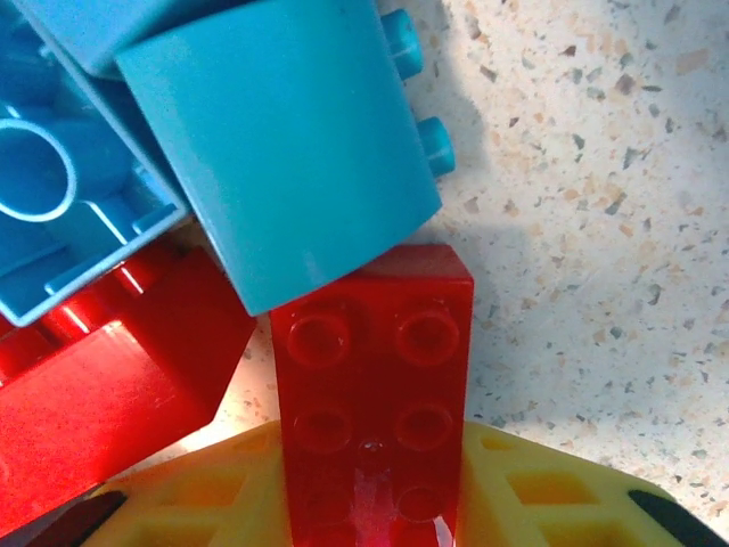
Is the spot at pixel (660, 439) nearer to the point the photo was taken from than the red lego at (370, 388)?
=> nope
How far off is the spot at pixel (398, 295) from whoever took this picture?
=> Close to 6.6 cm.
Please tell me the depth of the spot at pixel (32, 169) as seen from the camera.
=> It's roughly 6.2 cm from the lens.
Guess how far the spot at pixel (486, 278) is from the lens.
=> Estimated at 8.8 cm.
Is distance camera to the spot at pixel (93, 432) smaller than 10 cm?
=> yep
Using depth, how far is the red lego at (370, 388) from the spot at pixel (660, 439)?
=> Approximately 7.9 cm.
